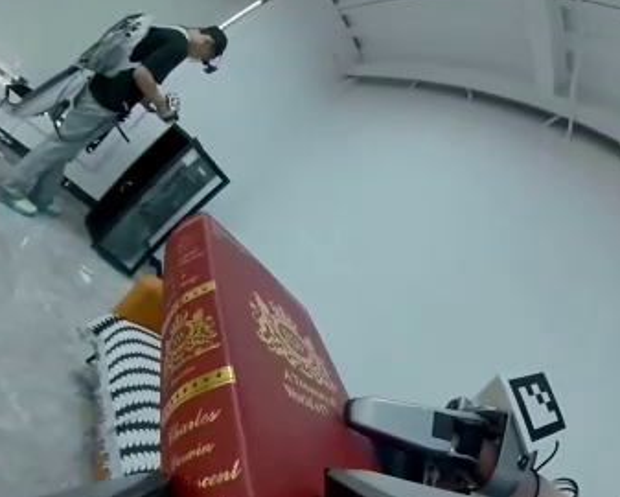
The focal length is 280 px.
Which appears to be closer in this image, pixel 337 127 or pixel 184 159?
pixel 184 159

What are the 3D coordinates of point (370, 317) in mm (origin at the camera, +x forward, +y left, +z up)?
(1189, -266, -284)

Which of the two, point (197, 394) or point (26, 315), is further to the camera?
point (26, 315)

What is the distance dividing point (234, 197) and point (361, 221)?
130.5 centimetres

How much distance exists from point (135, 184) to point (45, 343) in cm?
139.1

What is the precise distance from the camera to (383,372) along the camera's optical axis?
3.286 feet

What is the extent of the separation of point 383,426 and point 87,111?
1.864 meters

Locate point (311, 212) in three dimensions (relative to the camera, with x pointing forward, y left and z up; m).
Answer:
(1.837, -0.013, 0.226)

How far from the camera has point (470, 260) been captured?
1184mm

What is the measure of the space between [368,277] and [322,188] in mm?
830

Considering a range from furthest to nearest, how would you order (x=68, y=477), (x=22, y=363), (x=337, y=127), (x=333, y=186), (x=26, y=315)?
1. (x=337, y=127)
2. (x=333, y=186)
3. (x=26, y=315)
4. (x=22, y=363)
5. (x=68, y=477)

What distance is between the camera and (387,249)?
1.399 meters

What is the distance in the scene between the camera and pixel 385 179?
174.3cm

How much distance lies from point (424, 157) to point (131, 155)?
7.401 feet

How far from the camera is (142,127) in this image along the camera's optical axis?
7.217 ft

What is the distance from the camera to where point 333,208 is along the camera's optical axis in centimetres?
176.6

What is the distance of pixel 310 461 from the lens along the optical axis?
8.6 cm

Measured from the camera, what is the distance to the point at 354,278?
1.361 m

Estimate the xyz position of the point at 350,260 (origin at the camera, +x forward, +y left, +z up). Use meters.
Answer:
(1.448, -0.203, -0.057)

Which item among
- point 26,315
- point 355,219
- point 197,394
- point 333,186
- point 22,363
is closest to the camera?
point 197,394

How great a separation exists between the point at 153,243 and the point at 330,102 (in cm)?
214.9

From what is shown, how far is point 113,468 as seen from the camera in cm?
38.9

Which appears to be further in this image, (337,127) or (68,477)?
(337,127)
